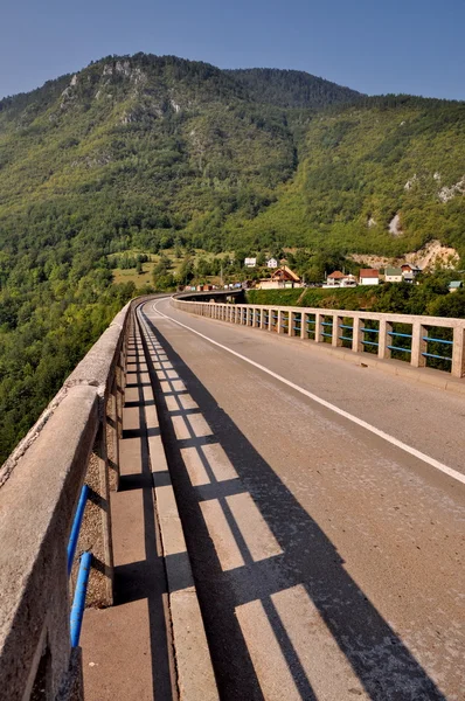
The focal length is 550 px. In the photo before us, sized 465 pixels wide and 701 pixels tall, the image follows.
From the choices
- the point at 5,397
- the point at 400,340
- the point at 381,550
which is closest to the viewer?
the point at 381,550

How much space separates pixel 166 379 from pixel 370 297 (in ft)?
90.0

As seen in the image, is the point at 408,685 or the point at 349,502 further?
the point at 349,502

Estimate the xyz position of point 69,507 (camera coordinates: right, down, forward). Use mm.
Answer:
(-548, 529, 1858)

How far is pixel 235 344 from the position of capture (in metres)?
21.5

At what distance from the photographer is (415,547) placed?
4086 millimetres

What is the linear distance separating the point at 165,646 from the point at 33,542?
176cm

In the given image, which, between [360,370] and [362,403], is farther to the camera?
[360,370]

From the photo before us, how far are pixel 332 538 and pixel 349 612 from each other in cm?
98

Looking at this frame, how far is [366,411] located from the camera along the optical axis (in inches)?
345

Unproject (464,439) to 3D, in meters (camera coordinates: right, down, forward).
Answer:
(2.96, 1.14, 7.06)

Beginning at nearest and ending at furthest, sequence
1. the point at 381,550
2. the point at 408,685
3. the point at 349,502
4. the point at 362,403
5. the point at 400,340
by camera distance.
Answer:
1. the point at 408,685
2. the point at 381,550
3. the point at 349,502
4. the point at 362,403
5. the point at 400,340

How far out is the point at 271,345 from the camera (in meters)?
20.9

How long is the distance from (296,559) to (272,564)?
19cm

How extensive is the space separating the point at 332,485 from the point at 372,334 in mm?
14864

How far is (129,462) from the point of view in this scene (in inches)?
237

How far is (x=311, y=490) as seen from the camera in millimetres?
5285

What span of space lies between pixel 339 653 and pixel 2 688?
7.47 feet

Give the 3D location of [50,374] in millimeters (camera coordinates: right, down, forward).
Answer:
(-15126, 1994, 46000)

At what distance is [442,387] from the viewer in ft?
35.7

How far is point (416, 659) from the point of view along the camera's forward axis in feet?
9.37

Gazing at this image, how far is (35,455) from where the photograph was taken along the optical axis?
80.8 inches
